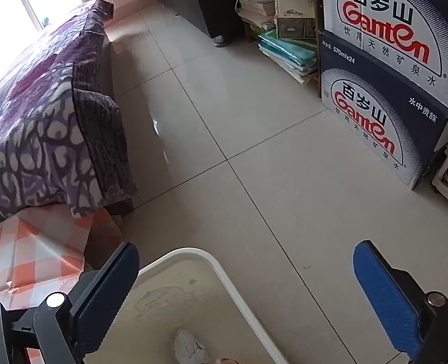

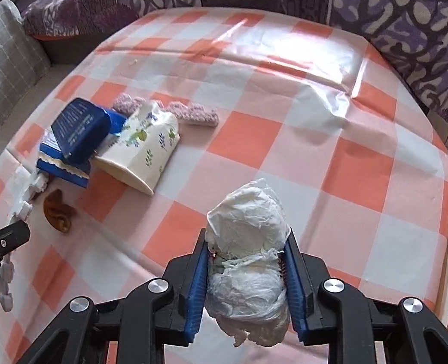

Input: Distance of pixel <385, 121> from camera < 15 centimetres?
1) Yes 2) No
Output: 2)
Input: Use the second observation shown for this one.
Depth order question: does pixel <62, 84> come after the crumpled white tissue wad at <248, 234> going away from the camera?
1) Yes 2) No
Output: 1)
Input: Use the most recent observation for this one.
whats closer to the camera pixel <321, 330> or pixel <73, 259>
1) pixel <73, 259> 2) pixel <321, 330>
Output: 2)
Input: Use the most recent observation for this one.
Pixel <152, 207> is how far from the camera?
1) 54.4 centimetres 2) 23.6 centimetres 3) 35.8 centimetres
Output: 2)
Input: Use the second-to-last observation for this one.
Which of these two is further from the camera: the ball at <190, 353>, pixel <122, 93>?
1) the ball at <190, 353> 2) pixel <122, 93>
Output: 2)
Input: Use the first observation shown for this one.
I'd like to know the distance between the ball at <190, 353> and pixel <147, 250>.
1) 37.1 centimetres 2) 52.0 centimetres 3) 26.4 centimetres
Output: 3)
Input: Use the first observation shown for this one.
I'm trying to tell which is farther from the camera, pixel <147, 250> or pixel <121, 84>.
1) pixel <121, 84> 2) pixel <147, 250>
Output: 1)
